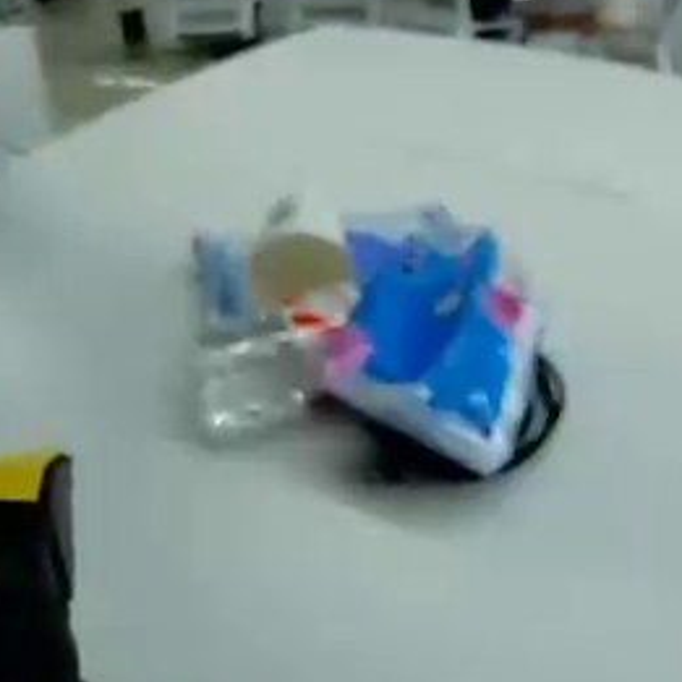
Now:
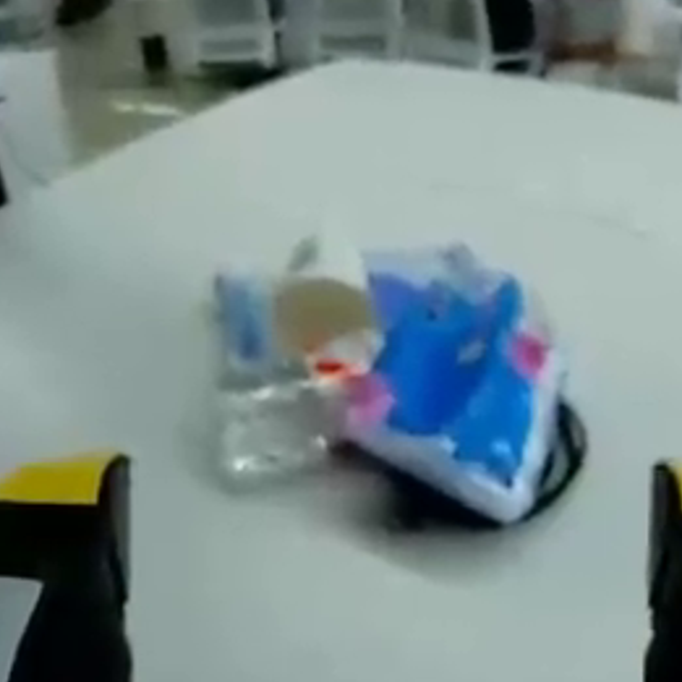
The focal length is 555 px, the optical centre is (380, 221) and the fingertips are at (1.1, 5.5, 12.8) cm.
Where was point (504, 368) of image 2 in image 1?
[480, 320]
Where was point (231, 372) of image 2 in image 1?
[209, 329]
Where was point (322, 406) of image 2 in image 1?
[300, 358]
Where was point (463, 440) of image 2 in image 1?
[440, 389]
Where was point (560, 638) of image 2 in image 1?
[543, 592]
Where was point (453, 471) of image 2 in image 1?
[430, 420]
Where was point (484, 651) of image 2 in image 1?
[466, 604]
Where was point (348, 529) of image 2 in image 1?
[328, 481]
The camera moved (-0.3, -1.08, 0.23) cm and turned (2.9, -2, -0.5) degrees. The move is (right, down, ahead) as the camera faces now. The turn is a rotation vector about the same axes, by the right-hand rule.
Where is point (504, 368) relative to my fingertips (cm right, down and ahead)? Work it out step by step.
Match in image 1: (480, 320)
Lens distortion: too large to triangulate
Estimated depth ~ 28.5 cm
Right of the camera ~ 6.6 cm
Down from the camera ~ 7.9 cm
From the fingertips = (right, down, depth) - fingertips = (6.6, 7.9, 28.5) - (1.1, 5.5, 12.8) = (5.5, 2.4, 15.7) cm
Between the fingers? no
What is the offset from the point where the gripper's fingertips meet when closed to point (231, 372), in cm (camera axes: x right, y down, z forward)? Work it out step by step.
Match in image 1: (209, 329)
Lens distortion: too large to triangulate
Estimated depth ~ 35.4 cm
Right of the camera ~ -10.1 cm
Down from the camera ~ 10.2 cm
From the fingertips = (right, down, depth) - fingertips = (-10.1, 10.2, 35.4) - (1.1, 5.5, 12.8) = (-11.2, 4.7, 22.6) cm
Between the fingers? no
